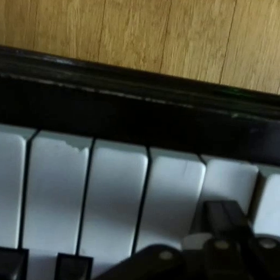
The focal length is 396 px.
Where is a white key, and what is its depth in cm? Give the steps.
Pixel: (230, 177)
Edge pixels: (204, 177), (254, 189)
Apparent size = √((254 - 204)² + (189 - 177)²) = 51 px
Real size ≈ 2.2 cm
Depth = focal length × real size / apparent size = 396 × 2.2 / 51 = 17.1 cm
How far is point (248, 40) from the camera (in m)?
0.853
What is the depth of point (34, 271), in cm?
16.7
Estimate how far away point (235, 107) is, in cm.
17.4
